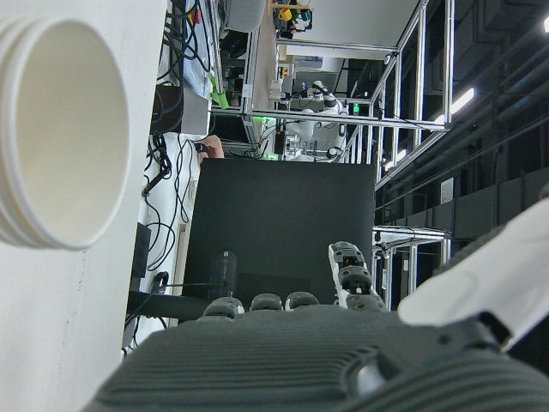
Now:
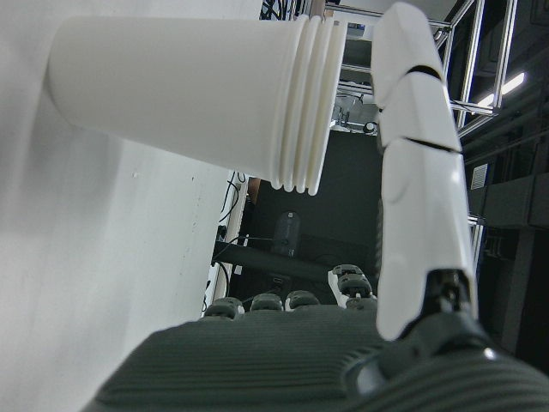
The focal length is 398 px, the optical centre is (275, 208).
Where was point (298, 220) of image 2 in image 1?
[235, 258]
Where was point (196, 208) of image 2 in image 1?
[80, 263]
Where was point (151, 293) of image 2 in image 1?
[5, 377]
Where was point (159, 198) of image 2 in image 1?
out of view
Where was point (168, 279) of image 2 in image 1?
[39, 353]
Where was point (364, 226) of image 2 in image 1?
[305, 258]
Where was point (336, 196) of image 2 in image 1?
[272, 229]
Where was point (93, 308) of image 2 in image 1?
out of view
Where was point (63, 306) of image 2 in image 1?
out of view
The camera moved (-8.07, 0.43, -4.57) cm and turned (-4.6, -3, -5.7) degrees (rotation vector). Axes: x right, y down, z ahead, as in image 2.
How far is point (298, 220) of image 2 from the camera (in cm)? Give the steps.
Match in image 1: (235, 258)
Lens distortion: small
Without the rotation = (235, 258) rotated by (4.6, 3, 5.7) degrees = (253, 223)
Parallax in x = 253 - 298 = -45 px
Pixels from centre = 253 - 275 = -22 px
Depth = (focal length * move right - pixels from centre * move ahead) / parallax = (398 * (-8.07) - (-22) * (-4.57)) / (-45) = (-3211.86 - 100.54) / (-45) = -3312.4 / (-45) = 73.6 cm
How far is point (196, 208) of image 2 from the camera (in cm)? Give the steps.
Match in image 1: (80, 263)
Lens distortion: small
Without the rotation = (80, 263) rotated by (4.6, 3, 5.7) degrees = (103, 212)
Parallax in x = 103 - 196 = -93 px
Pixels from centre = 103 - 275 = -172 px
Depth = (focal length * move right - pixels from centre * move ahead) / parallax = (398 * (-8.07) - (-172) * (-4.57)) / (-93) = (-3211.86 - 786.04) / (-93) = -3997.9 / (-93) = 43.0 cm
